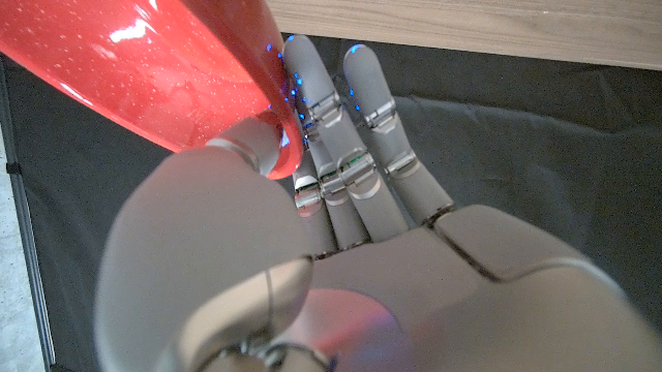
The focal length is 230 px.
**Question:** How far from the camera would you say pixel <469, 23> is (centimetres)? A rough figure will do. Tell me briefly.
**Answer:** The range from the camera to pixel <469, 23> is 27 cm.

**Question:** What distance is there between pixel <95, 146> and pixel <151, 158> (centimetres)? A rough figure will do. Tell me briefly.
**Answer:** A straight line from pixel <95, 146> to pixel <151, 158> would be 15 cm long.

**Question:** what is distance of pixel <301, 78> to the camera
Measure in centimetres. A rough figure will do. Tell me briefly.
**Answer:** From where the picture was taken, pixel <301, 78> is about 9 cm away.

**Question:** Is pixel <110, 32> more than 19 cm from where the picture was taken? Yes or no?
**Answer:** no

